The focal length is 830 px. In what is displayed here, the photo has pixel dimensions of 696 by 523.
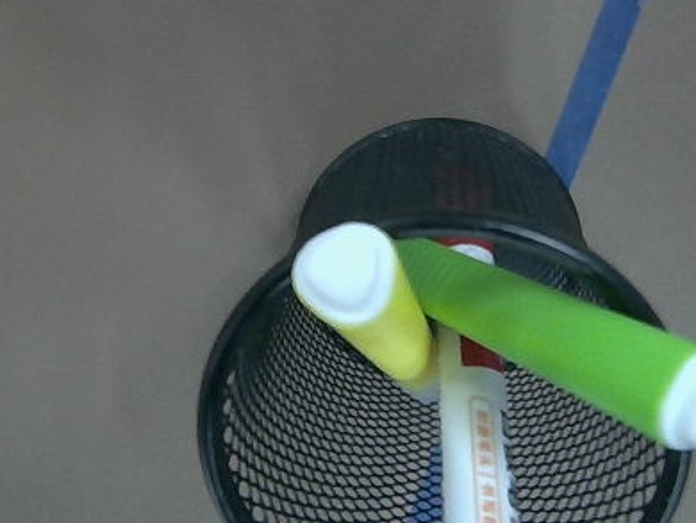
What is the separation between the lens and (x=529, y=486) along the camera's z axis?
19.6 centimetres

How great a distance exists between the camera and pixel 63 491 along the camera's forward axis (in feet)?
0.924

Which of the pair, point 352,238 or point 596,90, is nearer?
point 352,238

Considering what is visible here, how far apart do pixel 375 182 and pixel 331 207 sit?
0.056 ft

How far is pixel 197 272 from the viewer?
24.9 cm

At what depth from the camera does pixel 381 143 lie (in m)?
0.221

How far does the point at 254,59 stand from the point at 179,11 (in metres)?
0.023

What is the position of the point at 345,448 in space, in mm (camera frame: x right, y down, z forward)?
(-1, 47, 211)

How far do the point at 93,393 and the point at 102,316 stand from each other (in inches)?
1.07

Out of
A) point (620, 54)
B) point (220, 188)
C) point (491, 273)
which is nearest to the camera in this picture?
point (491, 273)

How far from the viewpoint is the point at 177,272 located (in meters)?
0.250

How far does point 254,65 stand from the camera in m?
0.225

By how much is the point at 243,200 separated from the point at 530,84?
87 mm

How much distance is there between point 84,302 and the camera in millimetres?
256

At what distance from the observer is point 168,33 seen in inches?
8.82

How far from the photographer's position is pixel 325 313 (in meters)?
0.122

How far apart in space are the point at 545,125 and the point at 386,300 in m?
0.119

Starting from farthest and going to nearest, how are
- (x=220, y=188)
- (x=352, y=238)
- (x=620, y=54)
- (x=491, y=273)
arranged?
(x=220, y=188), (x=620, y=54), (x=491, y=273), (x=352, y=238)

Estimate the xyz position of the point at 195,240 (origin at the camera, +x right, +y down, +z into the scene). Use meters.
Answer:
(-0.045, -0.006, 0.245)

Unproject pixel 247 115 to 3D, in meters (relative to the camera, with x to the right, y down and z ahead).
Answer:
(-0.028, -0.041, 0.230)

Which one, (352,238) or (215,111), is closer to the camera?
(352,238)

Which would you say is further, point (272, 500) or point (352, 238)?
point (272, 500)

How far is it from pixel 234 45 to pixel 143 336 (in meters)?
0.094
